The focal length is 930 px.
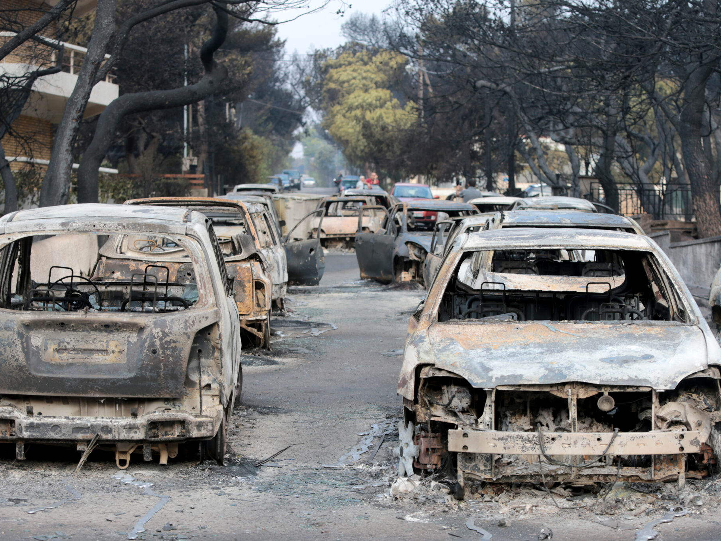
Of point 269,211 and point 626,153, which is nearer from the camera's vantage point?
point 269,211

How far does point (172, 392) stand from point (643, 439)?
2.67 m

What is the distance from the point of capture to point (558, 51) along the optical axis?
77.1 feet

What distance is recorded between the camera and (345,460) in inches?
240

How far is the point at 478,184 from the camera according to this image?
48797mm

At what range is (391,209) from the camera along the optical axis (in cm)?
1881

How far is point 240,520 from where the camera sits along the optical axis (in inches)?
190

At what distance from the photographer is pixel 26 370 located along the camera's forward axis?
5470 mm

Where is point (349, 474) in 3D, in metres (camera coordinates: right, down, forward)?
(-0.07, 1.26, 5.75)

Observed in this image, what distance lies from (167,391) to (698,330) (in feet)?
10.3

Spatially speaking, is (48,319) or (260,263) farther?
(260,263)

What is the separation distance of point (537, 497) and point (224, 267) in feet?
9.86

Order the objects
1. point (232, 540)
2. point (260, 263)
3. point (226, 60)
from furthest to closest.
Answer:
1. point (226, 60)
2. point (260, 263)
3. point (232, 540)

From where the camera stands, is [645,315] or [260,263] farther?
[260,263]

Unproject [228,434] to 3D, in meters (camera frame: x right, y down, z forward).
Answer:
(-0.95, 1.18, 6.72)

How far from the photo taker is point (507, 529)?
4.65m

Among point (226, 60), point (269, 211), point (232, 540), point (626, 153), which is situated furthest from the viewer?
point (226, 60)

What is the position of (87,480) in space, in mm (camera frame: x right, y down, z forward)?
(-1594, 1229, 5453)

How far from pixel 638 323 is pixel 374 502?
1943 mm

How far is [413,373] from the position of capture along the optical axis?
5.16 metres

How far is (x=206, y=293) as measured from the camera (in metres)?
5.76

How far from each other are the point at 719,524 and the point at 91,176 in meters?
13.2

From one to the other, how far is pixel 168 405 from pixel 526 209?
634 centimetres
